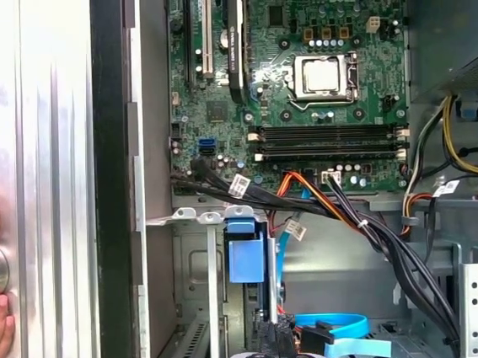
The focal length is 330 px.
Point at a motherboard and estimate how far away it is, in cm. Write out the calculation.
Location: (285, 84)
Edge pixels: (171, 96), (405, 96)
Size in pixels = 405 − 171 = 234 px
True size ≈ 24.1 cm
Distance from the camera = focal length × true size ÷ size in pixels = 330 × 24.1 ÷ 234 = 34.0 cm
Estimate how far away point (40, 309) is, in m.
0.369
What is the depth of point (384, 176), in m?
0.344
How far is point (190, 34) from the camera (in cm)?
34.0
